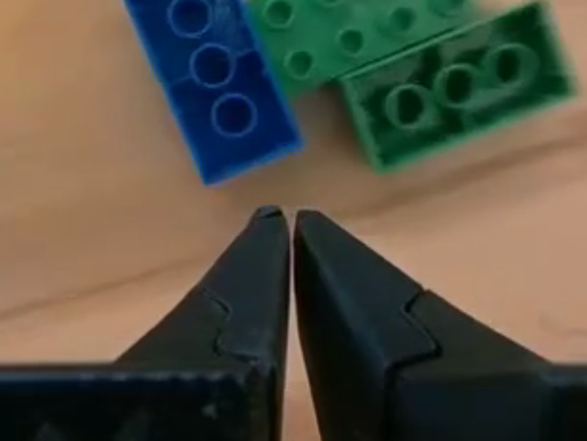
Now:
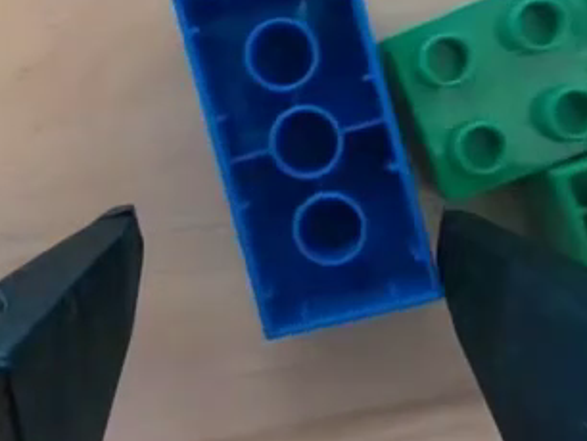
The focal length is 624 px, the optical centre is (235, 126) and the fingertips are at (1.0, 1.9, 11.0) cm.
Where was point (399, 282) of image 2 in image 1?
[280, 141]
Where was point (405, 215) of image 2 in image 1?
[277, 101]
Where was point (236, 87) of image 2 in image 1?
[165, 38]
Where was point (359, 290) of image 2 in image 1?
[257, 149]
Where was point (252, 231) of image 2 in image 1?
[188, 125]
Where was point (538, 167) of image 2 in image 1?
[333, 75]
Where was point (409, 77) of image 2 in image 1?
[258, 24]
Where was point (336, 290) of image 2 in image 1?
[242, 150]
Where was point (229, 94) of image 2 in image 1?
[161, 43]
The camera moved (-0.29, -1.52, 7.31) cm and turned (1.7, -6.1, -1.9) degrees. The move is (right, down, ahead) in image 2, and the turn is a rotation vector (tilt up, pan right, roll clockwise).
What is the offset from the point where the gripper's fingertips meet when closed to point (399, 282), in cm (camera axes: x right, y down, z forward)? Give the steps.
Same point in image 1: (280, 141)
Lens distortion: small
With the camera's turn undone = (280, 141) rotated by (-1.7, 6.1, 1.9) degrees = (347, 163)
Parallax in y = 163 - 282 = -119 px
Pixels from centre = 163 - 126 = 37 px
Depth = (focal length · move down - pixels from centre · move ahead) / parallax = (624 · (-1.52) - 37 · 7.31) / (-119) = (-948.48 - 270.47) / (-119) = -1218.95 / (-119) = 10.2 cm
Right of the camera = (x - centre x) · depth / focal length = (399 - 235) · 10.2 / 624 = 2.7 cm
Down from the camera = (y - centre y) · depth / focal length = (282 - 126) · 10.2 / 624 = 2.5 cm
Offset = (right, down, depth) - fingertips = (2.7, 2.5, 10.2) - (1.0, 1.9, 11.0) = (1.7, 0.6, -0.8) cm
Would the fingertips close on that exact spot? yes
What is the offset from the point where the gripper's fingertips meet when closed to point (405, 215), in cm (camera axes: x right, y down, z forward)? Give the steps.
Same point in image 1: (277, 101)
Lens distortion: small
With the camera's turn undone = (277, 101) rotated by (-1.7, 6.1, 1.9) degrees = (345, 122)
Parallax in y = 122 - 215 = -93 px
Pixels from centre = 122 - 126 = -4 px
Depth = (focal length · move down - pixels from centre · move ahead) / parallax = (624 · (-1.52) - (-4) · 7.31) / (-93) = (-948.48 - (-29.24)) / (-93) = -919.24 / (-93) = 9.9 cm
Right of the camera = (x - centre x) · depth / focal length = (405 - 235) · 9.9 / 624 = 2.7 cm
Down from the camera = (y - centre y) · depth / focal length = (215 - 126) · 9.9 / 624 = 1.4 cm
Offset = (right, down, depth) - fingertips = (2.7, 1.4, 9.9) - (1.0, 1.9, 11.0) = (1.7, -0.5, -1.1) cm
Would the fingertips close on that exact spot? yes
